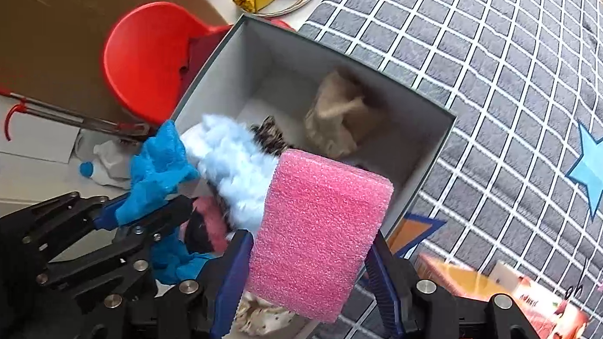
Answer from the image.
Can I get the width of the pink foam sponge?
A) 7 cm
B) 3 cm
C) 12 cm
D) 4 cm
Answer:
D)
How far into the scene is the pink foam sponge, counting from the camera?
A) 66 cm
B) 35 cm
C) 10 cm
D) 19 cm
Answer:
C)
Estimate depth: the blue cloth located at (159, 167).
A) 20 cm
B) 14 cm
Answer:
B)
